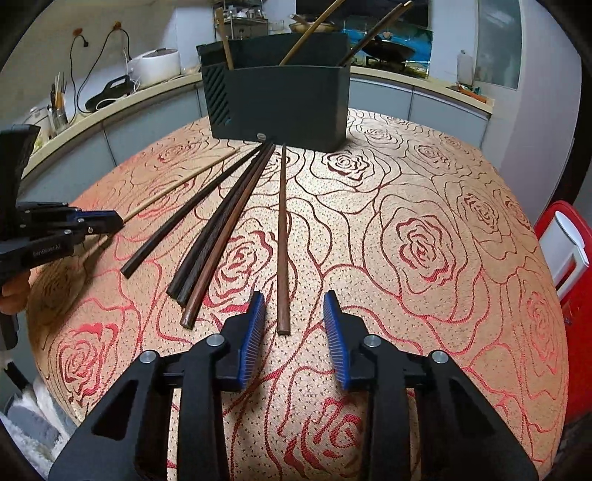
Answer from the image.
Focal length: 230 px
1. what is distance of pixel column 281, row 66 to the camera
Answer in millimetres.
The camera is 210 millimetres from pixel column 281, row 66.
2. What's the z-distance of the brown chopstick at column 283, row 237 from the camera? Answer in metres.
The depth is 0.166 metres.
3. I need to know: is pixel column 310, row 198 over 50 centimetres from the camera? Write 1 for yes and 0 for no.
0
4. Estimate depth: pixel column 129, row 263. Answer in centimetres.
Around 14.4 centimetres.
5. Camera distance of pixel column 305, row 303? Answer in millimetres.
The camera is 131 millimetres from pixel column 305, row 303.
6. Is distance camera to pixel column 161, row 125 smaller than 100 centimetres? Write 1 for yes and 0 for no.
1
